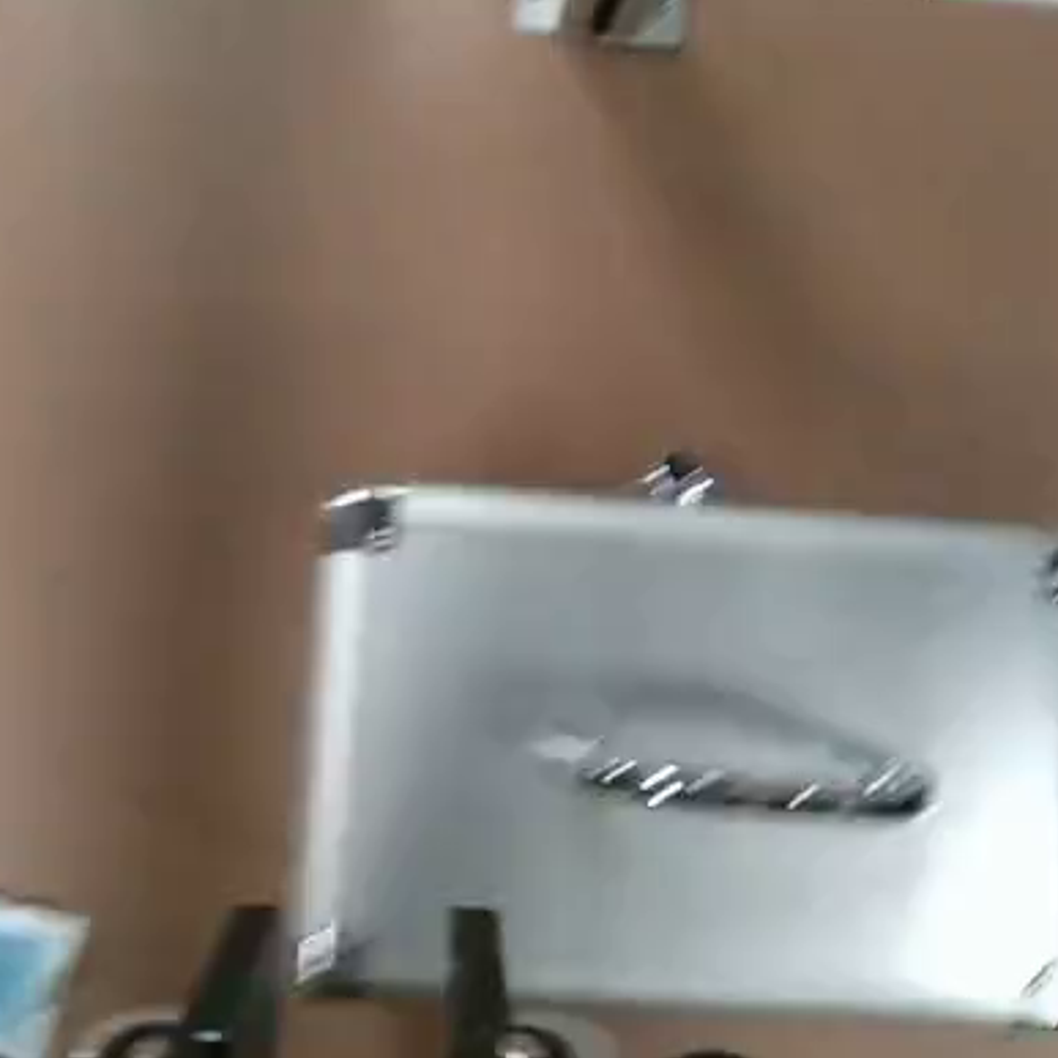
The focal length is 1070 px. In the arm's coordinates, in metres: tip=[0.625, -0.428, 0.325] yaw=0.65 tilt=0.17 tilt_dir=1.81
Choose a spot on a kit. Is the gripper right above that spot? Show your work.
Kit: pixel (706, 742)
Spot straight below the gripper: (367, 791)
Offset right in the picture ≈ 0.114 m
Offset up in the picture ≈ 0.015 m
Picture right, in the arm's axes = (cos(yaw), sin(yaw)) = (cos(0.65), sin(0.65)) = (0.796, 0.605)
Picture up, in the arm's axes = (-sin(yaw), cos(yaw)) = (-0.605, 0.796)
Move = offset right · picture right + offset up · picture up = 0.114 · (0.796, 0.605) + 0.015 · (-0.605, 0.796) = (0.082, 0.081) m
Target = tip + move = (0.625, -0.428) + (0.082, 0.081) = (0.707, -0.347) m
Distance to move = √(0.082² + 0.081²) = 0.115 m
Lined up (within 0.02 m)? 0.115 ≥ 0.02, so no
